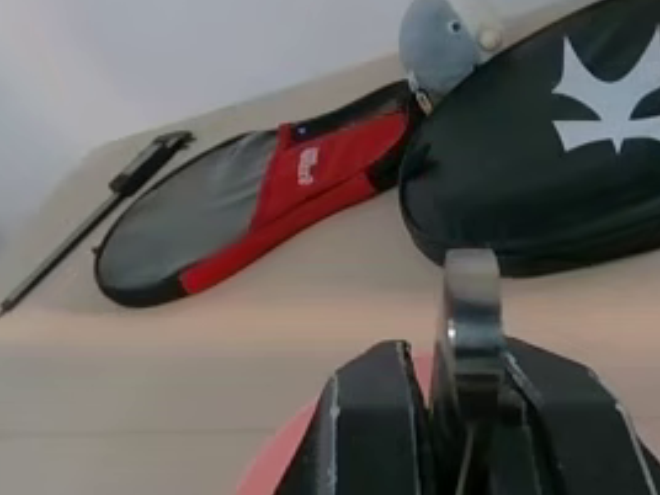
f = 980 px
What's the depth of pixel x=40, y=235 in this frame?
(A) 301.4cm (B) 538.9cm (C) 168.5cm (D) 94.2cm
Answer: (D) 94.2cm
Tell me whether pixel x=631, y=289 is closer to the camera than pixel x=402, y=427.
(A) No (B) Yes
Answer: (A) No
How far away from the viewer does pixel x=520, y=102 sit?
(A) 56.5cm (B) 18.9cm (C) 27.2cm (D) 39.2cm
Answer: (A) 56.5cm
